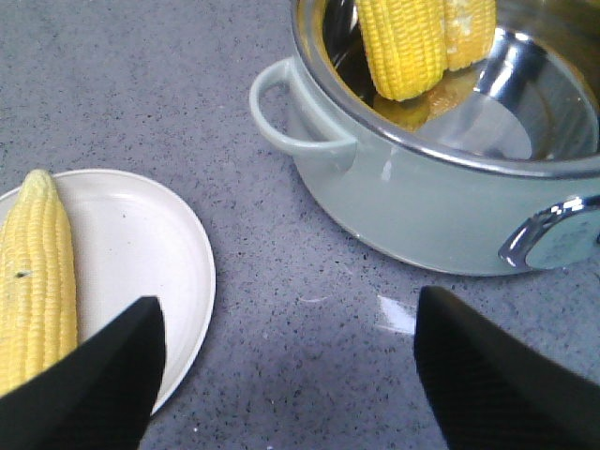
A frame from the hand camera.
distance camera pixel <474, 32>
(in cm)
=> 32.2cm.
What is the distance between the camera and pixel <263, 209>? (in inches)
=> 14.1in.
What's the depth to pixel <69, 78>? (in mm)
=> 441mm.
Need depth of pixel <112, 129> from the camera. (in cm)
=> 40.6cm.
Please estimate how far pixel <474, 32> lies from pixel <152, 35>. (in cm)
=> 30.7cm.
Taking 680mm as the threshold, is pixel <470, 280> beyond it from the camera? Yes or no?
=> No.
